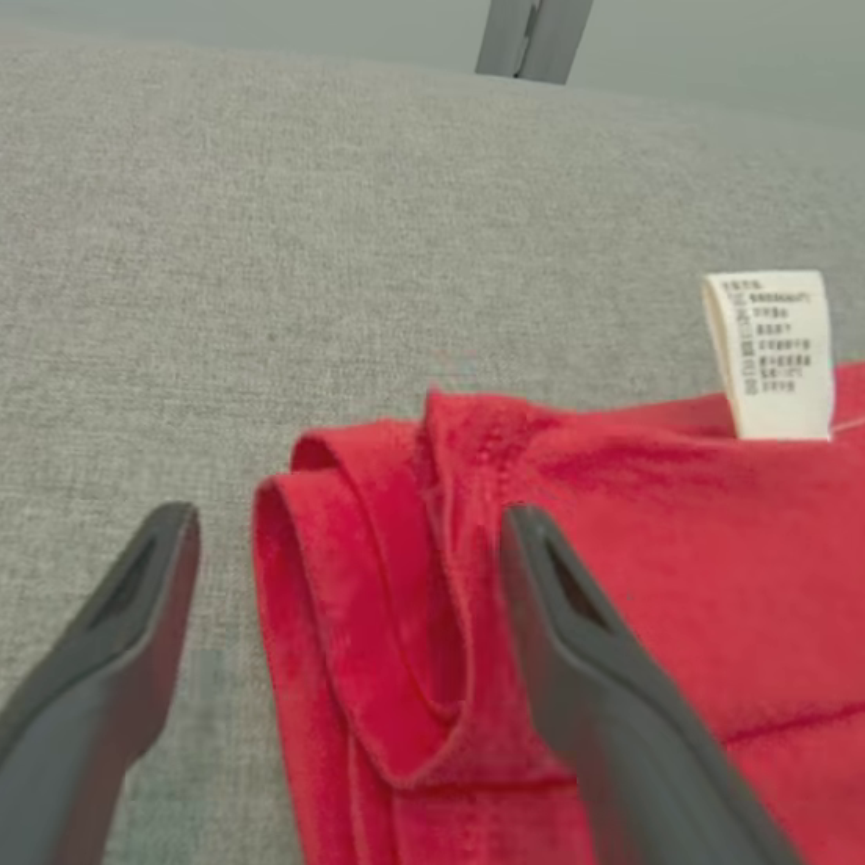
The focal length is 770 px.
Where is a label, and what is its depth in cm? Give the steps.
Location: (767, 353)
Endpoints: (763, 271), (778, 439)
Span in the image = sqrt((778 - 763)**2 + (439 - 271)**2) = 169 px
Physical span ~ 3.0 cm
Distance from the camera = focal length * physical span / span in the image = 770 * 3.0 / 169 = 13.7 cm
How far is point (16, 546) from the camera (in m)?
0.133
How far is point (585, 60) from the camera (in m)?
0.587
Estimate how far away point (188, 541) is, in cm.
9.9
